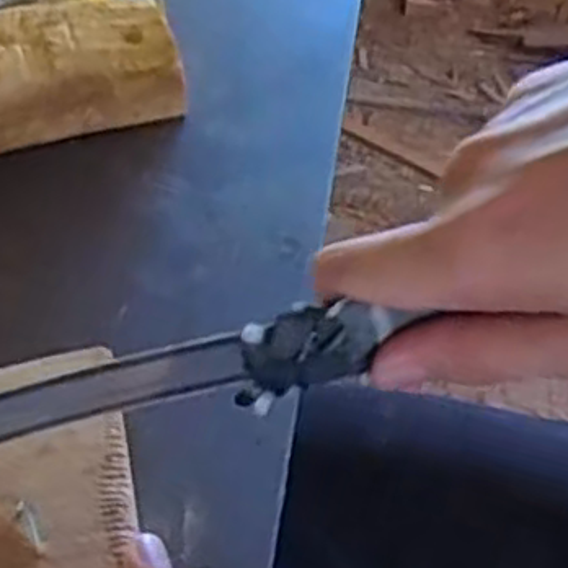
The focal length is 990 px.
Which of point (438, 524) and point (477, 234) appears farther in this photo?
point (438, 524)

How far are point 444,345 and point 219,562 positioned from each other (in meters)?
0.098

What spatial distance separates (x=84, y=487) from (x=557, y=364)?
0.134 m

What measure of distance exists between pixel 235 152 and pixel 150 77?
49 mm

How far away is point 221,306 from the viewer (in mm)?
368

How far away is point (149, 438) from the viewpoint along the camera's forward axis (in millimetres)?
319

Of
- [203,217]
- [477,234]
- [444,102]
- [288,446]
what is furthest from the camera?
[444,102]

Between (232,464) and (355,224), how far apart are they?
121.9cm

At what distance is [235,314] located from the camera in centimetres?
36.7

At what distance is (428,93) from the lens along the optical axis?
175.8 centimetres

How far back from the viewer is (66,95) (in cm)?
42.1

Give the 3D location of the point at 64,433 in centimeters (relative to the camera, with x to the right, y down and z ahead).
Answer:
(-6.6, 4.5, 29.0)

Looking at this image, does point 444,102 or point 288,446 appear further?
point 444,102

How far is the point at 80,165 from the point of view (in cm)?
42.8

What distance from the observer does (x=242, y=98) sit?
462 mm

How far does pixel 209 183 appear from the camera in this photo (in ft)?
1.359

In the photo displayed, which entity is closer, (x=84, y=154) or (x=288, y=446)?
(x=288, y=446)

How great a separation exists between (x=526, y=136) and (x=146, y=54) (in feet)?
0.725

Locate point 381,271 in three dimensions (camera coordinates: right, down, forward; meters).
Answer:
(0.025, -0.003, 0.258)

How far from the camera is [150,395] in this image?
0.281 meters

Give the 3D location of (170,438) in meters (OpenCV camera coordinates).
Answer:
(-0.037, 0.051, 0.321)

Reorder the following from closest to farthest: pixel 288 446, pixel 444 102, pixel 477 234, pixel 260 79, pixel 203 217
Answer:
pixel 477 234 → pixel 288 446 → pixel 203 217 → pixel 260 79 → pixel 444 102

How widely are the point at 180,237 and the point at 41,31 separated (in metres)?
0.112
